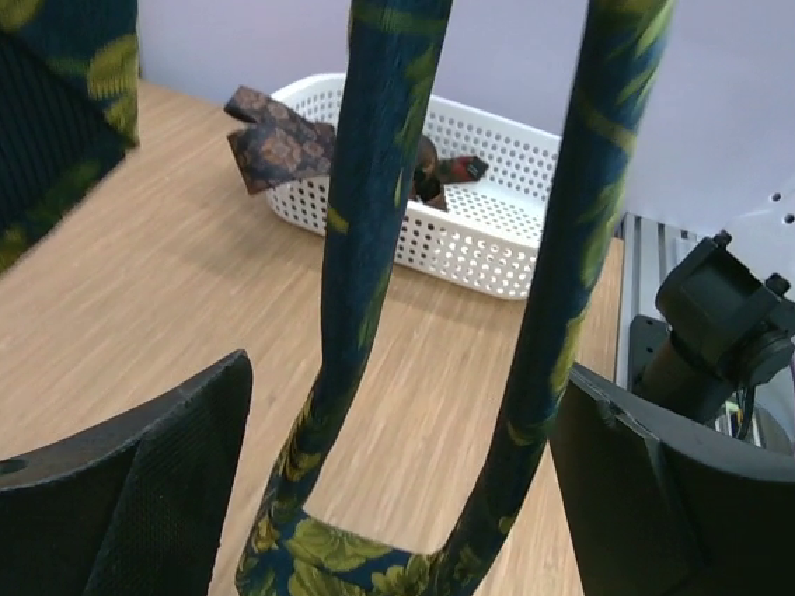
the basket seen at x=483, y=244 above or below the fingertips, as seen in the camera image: Above
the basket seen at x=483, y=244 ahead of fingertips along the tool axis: 25.8 cm
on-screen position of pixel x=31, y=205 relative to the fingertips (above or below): Above
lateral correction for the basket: Right
